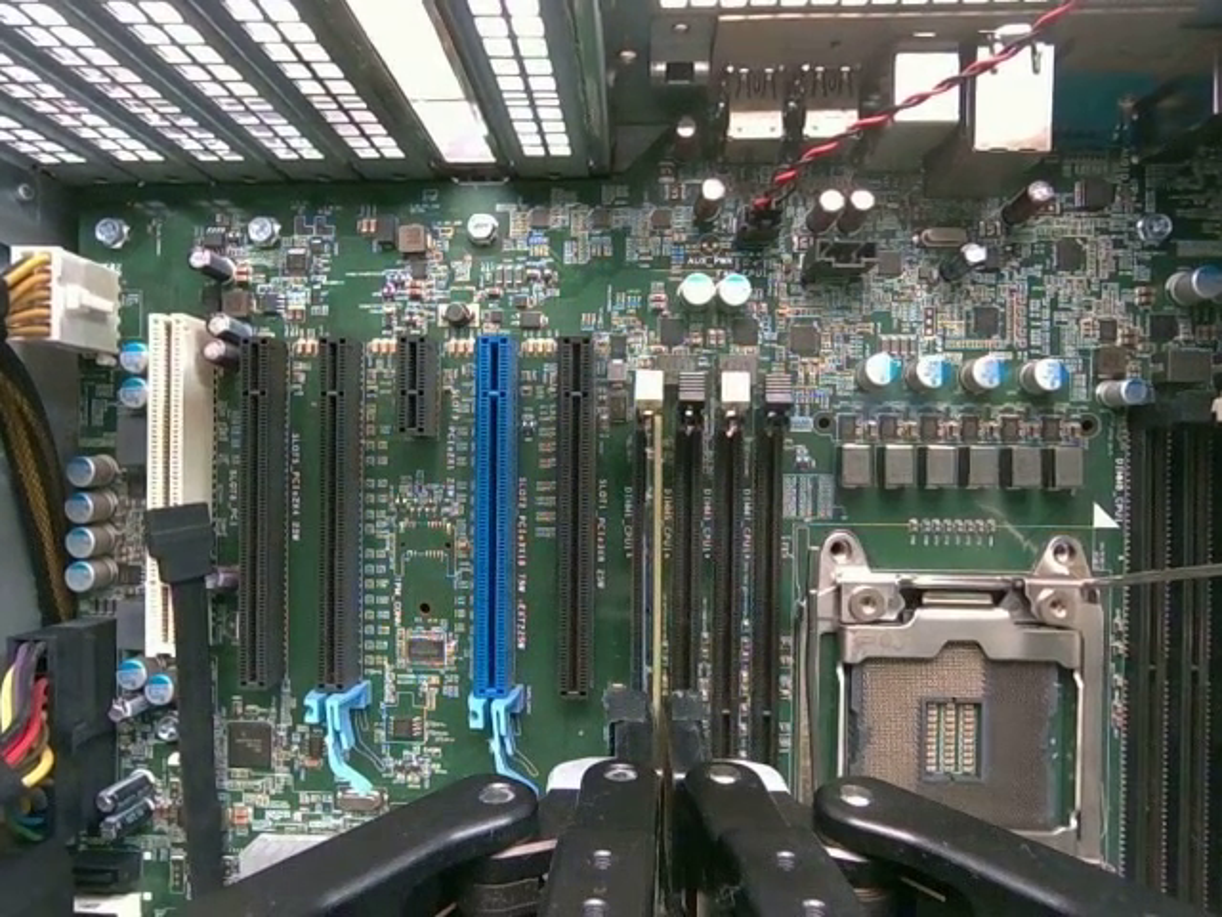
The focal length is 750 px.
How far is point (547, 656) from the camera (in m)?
0.195
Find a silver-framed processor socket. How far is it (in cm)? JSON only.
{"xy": [949, 707], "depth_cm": 18.8}
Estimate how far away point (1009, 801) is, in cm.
18.7
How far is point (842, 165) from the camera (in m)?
0.191
